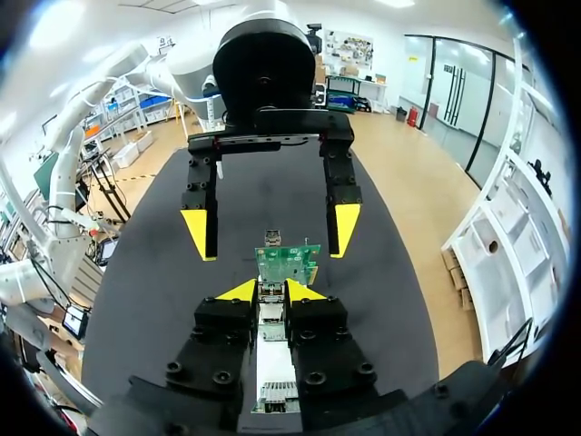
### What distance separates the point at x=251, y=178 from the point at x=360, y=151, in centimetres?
203.8 cm

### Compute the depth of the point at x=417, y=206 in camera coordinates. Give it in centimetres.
144.2 cm

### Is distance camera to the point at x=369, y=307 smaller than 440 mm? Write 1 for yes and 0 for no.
1

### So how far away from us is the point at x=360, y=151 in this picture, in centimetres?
211.6 cm

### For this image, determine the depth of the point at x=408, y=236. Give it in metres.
1.228 m

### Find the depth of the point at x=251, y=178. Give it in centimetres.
51.2 cm

